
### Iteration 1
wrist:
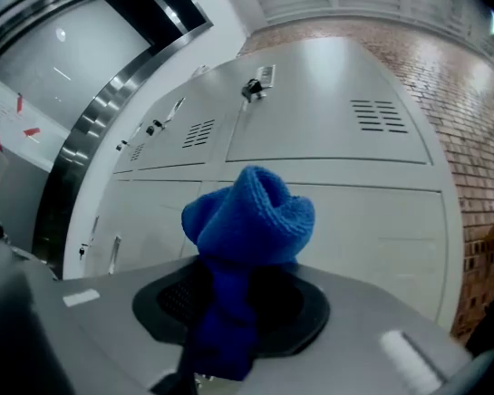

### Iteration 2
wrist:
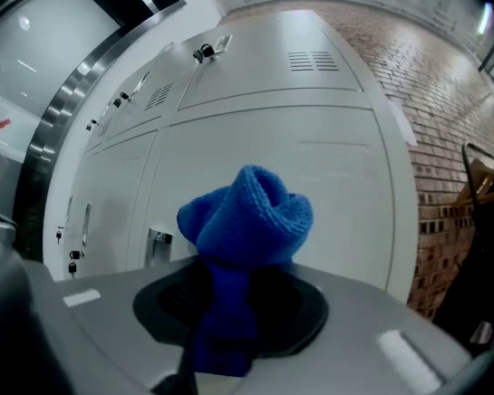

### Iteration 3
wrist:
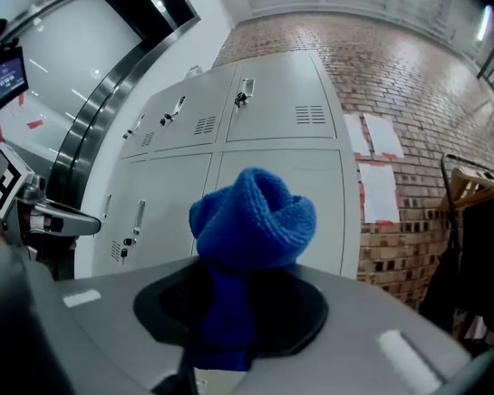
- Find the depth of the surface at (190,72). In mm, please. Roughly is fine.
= 553
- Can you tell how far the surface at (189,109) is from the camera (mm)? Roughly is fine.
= 421
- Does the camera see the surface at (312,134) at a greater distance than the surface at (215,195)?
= Yes
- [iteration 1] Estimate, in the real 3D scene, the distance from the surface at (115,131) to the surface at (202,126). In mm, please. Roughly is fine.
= 604
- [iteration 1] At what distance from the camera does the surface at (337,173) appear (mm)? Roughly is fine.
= 126
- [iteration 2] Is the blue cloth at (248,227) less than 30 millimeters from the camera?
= No
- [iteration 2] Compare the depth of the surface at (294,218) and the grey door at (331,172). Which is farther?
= grey door at (331,172)
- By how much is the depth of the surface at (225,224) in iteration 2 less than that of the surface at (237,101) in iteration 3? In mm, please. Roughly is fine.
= 246
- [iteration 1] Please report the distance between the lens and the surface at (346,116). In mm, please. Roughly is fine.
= 140
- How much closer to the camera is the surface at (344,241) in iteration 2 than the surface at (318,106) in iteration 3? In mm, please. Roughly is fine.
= 193
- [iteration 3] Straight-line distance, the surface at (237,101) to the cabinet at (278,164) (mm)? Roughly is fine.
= 210
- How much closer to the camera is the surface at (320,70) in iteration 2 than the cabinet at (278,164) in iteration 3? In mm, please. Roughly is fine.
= 149
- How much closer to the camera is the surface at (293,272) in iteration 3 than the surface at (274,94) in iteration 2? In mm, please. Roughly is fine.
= 68
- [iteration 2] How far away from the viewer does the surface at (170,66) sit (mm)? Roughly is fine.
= 242
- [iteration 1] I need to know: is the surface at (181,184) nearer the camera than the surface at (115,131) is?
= Yes
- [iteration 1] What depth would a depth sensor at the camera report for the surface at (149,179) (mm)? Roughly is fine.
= 257
